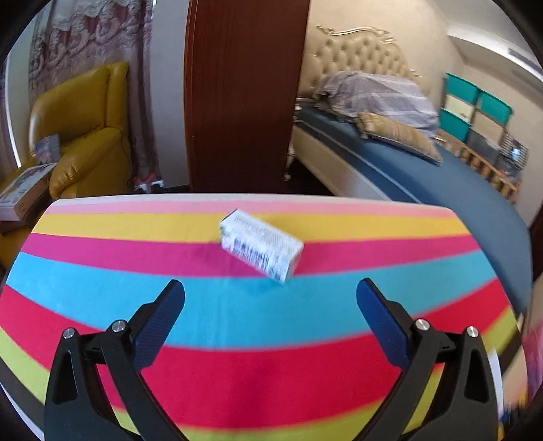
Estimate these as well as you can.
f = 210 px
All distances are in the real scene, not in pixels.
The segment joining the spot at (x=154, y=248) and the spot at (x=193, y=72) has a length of 37.6cm.
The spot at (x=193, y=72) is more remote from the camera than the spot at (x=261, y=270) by 14.2cm.
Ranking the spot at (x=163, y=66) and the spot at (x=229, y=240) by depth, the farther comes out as the spot at (x=163, y=66).
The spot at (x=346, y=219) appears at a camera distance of 26.5cm.
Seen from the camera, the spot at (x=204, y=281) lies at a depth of 17.9cm.
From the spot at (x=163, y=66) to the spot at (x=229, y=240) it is 118.9cm.
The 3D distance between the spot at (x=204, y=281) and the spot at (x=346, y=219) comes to 19.0cm.
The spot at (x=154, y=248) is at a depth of 19.8cm.
